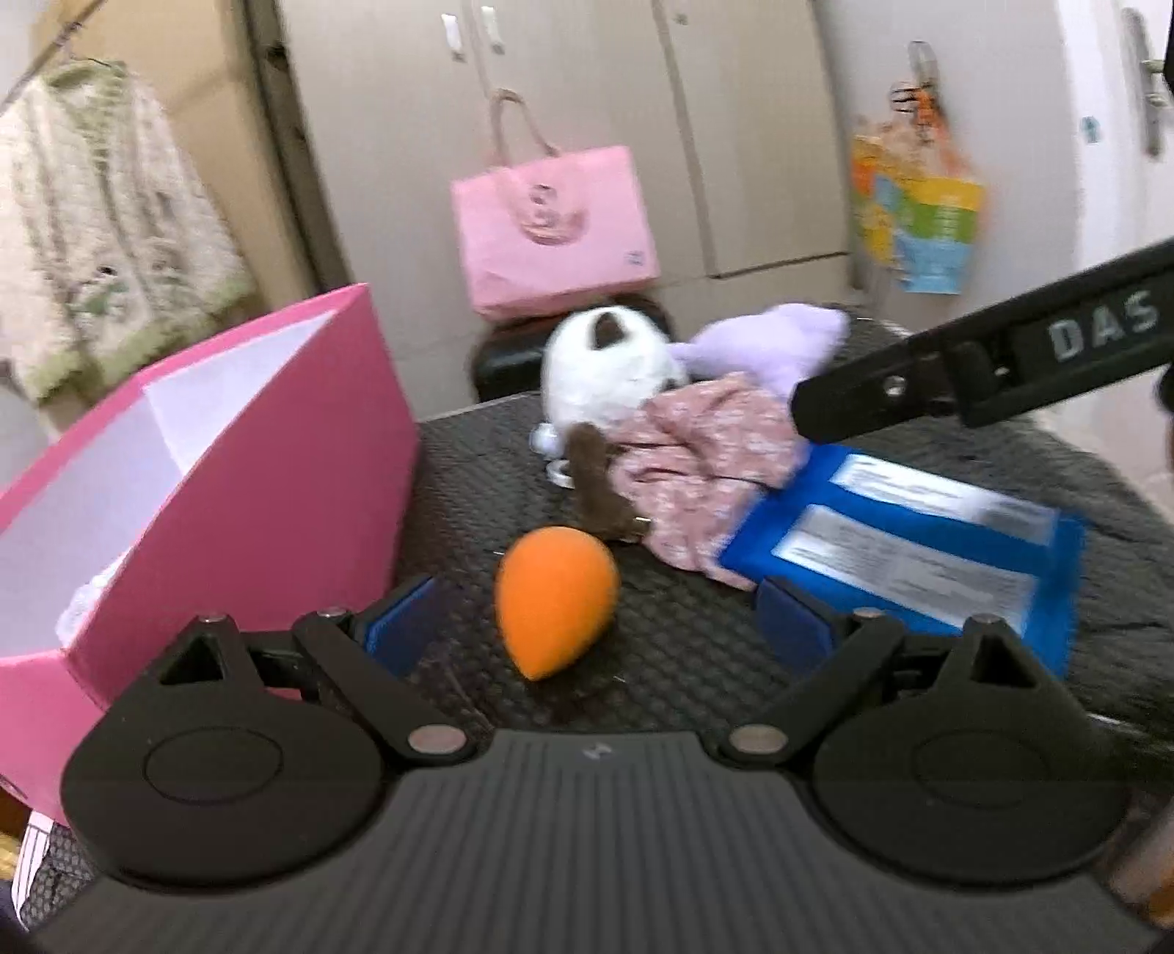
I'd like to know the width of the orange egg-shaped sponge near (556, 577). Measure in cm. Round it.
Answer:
4
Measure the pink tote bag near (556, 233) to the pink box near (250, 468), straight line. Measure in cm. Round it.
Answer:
82
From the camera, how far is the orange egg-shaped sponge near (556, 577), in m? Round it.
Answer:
0.17
